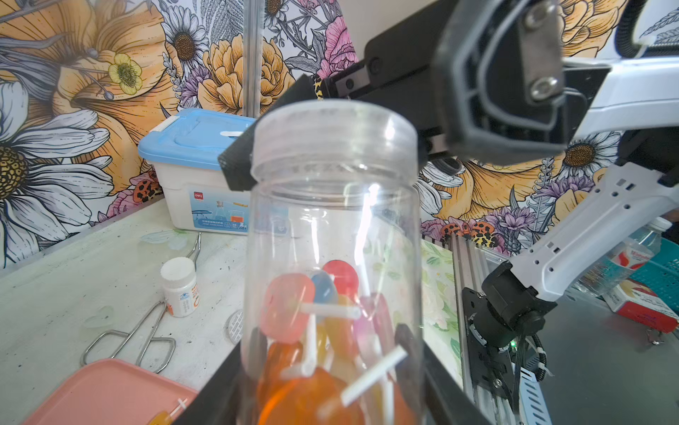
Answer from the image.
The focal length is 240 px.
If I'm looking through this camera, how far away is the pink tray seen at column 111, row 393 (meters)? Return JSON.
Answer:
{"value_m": 0.284}
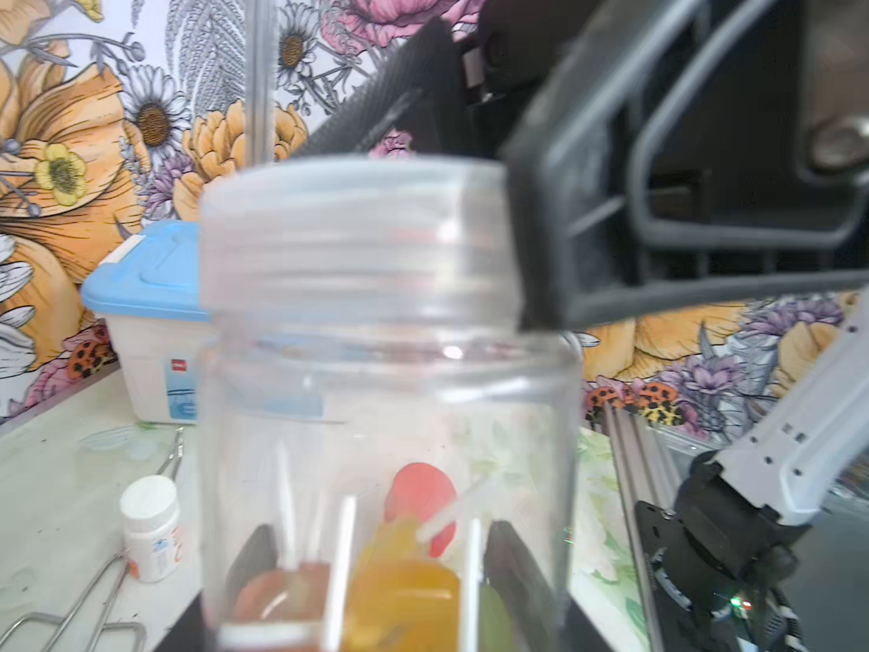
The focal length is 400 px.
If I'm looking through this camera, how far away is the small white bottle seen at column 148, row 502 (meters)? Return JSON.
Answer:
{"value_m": 0.339}
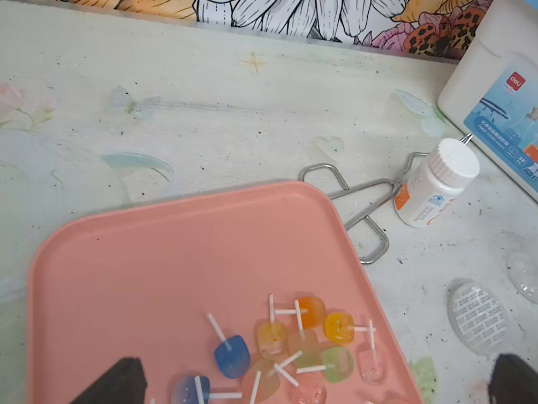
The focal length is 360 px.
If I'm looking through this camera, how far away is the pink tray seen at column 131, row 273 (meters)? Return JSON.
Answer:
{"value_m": 0.254}
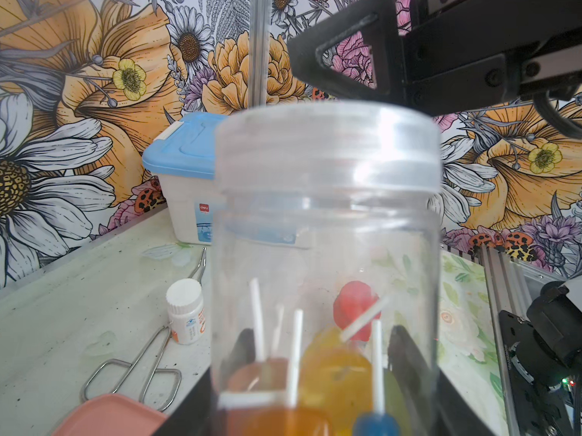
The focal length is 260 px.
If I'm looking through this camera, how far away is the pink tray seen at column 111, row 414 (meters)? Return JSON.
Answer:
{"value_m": 0.294}
